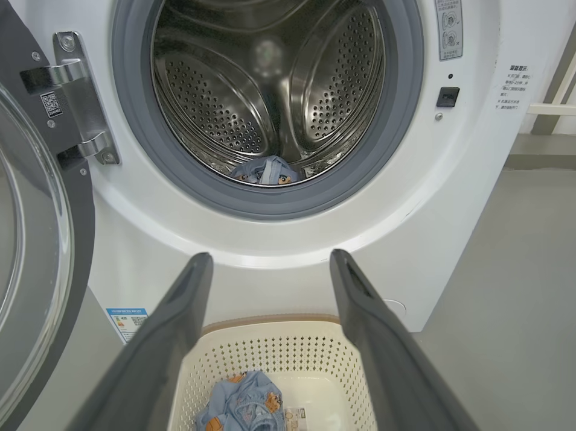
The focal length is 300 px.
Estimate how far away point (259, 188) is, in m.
0.406
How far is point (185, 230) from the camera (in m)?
0.401
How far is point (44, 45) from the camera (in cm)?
26.1
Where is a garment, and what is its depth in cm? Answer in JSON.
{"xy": [244, 408], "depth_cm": 41.2}
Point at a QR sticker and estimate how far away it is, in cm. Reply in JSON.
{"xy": [54, 110], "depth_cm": 25.1}
